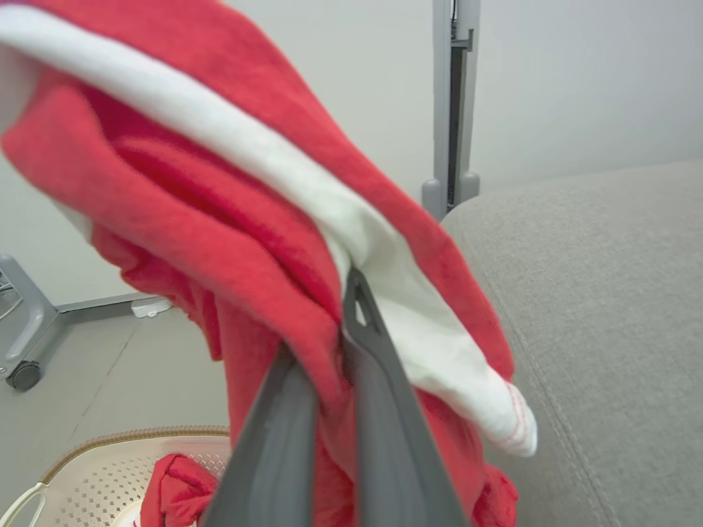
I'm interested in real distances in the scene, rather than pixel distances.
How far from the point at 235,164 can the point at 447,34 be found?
0.654 metres

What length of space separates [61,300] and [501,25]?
1.105 meters

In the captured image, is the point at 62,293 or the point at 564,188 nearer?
the point at 564,188

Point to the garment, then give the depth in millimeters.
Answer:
[224,219], 76 millimeters

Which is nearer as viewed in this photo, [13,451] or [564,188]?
[564,188]

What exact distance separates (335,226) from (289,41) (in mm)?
610

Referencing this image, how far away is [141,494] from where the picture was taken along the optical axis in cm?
50.6

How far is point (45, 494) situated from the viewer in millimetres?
410

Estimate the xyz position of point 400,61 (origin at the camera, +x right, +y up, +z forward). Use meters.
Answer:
(0.084, 0.347, 0.605)

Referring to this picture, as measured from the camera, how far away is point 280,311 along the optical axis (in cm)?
7.6

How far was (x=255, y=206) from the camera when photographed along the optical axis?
0.246ft

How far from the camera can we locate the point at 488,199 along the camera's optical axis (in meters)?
0.447

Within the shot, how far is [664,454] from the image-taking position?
0.621ft

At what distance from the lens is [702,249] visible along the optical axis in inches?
11.35

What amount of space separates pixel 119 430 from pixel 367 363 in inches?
30.06

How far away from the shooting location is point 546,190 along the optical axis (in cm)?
42.7

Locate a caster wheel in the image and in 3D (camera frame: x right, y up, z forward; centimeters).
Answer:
(24, 374), at (-71.3, -24.3, 72.7)

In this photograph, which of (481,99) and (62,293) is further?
(62,293)

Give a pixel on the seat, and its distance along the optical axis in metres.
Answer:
[642, 293], 0.269 metres

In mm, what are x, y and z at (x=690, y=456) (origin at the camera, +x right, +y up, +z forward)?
(179, -102, 184)

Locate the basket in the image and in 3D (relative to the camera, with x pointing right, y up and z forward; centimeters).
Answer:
(93, 457), at (-34.5, -25.9, 45.2)
